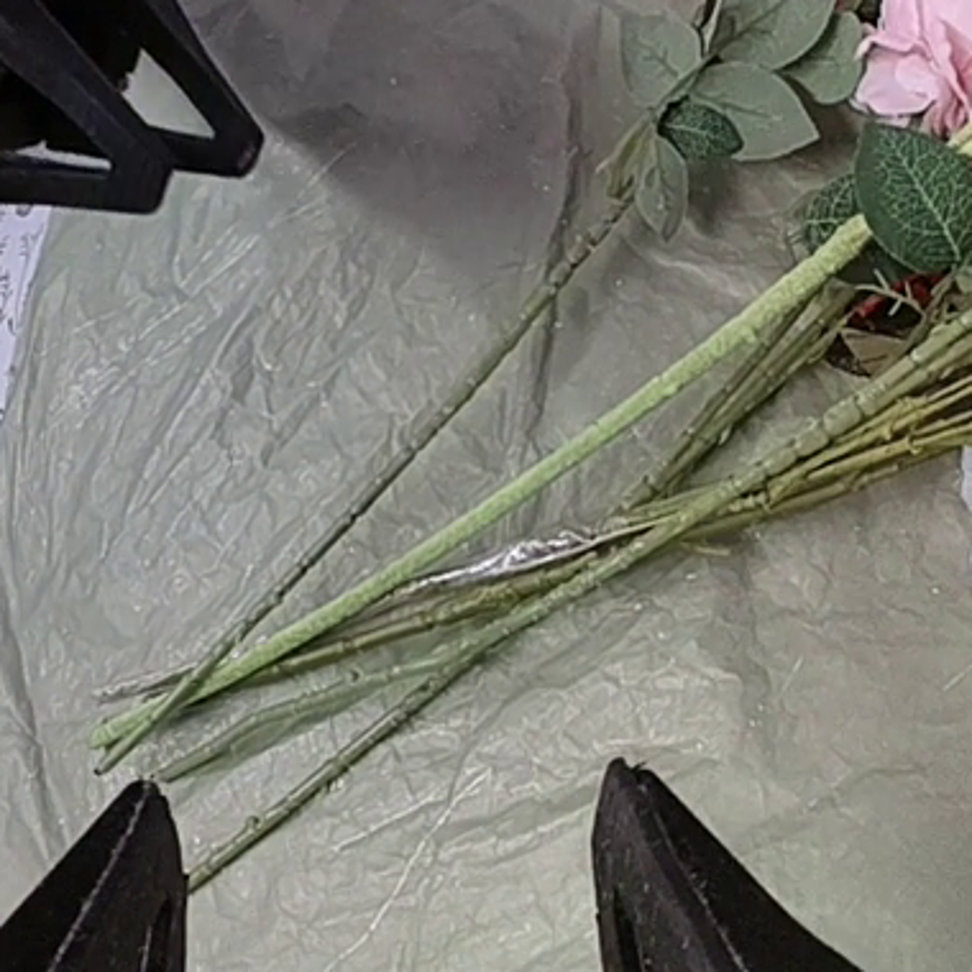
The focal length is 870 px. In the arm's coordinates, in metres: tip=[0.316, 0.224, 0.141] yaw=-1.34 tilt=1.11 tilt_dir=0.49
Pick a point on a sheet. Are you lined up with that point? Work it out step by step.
Sheet: pixel (950, 773)
Going straight down, the gripper lands at: (636, 848)
Error right in the image ≈ 0.078 m
Error up in the image ≈ 0.001 m
Image right, in the arm's axes = (cos(yaw), sin(yaw)) = (cos(-1.34), sin(-1.34)) = (0.229, -0.973)
Image up, in the arm's axes = (-sin(yaw), cos(yaw)) = (0.973, 0.229)
Move = error right × image right + error up × image up = 0.078 × (0.229, -0.973) + 0.001 × (0.973, 0.229) = (0.019, -0.076) m
Goal = tip + move = (0.316, 0.224) + (0.019, -0.076) = (0.335, 0.148) m
Distance to move = √(0.019² + (-0.076)²) = 0.078 m
Lined up (within 0.02 m)? 0.078 ≥ 0.02, so no
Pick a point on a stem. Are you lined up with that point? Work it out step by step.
Stem: pixel (842, 249)
Going straight down, the gripper lands at: (636, 848)
Error right in the image ≈ 0.086 m
Error up in the image ≈ 0.128 m
Image right, in the arm's axes = (cos(yaw), sin(yaw)) = (cos(-1.34), sin(-1.34)) = (0.229, -0.973)
Image up, in the arm's axes = (-sin(yaw), cos(yaw)) = (0.973, 0.229)
Move = error right × image right + error up × image up = 0.086 × (0.229, -0.973) + 0.128 × (0.973, 0.229) = (0.144, -0.054) m
Goal = tip + move = (0.316, 0.224) + (0.144, -0.054) = (0.460, 0.170) m
Distance to move = √(0.144² + (-0.054)²) = 0.154 m
Lined up (within 0.02 m)? 0.154 ≥ 0.02, so no
